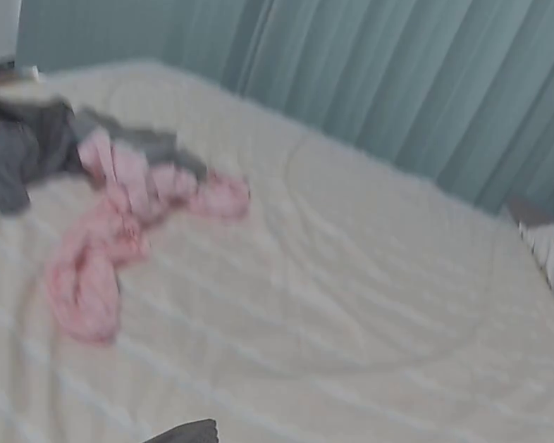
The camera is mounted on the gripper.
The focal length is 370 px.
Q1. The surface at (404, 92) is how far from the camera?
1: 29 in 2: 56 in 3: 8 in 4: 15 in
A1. 2

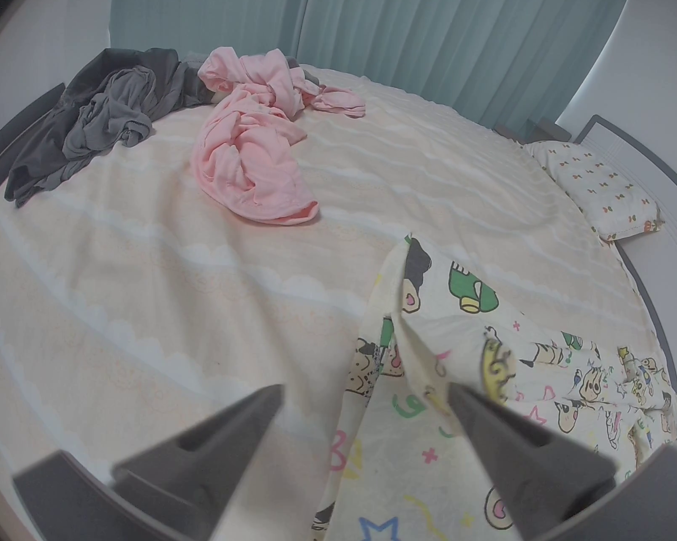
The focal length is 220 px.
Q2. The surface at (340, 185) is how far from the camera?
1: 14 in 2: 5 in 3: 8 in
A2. 3

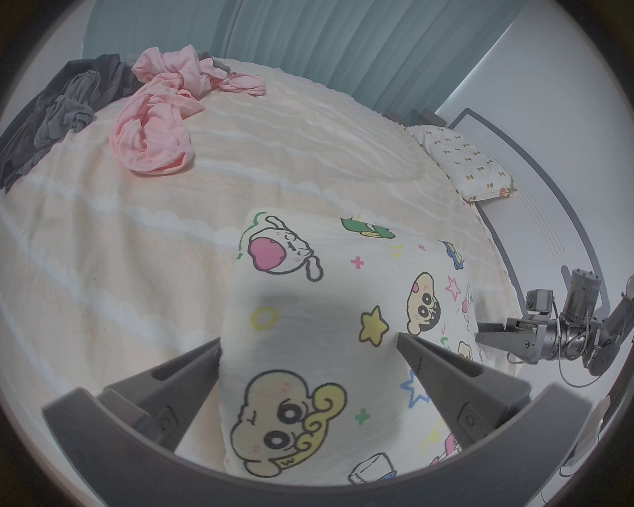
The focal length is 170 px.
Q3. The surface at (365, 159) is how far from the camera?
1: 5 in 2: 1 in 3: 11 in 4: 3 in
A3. 3

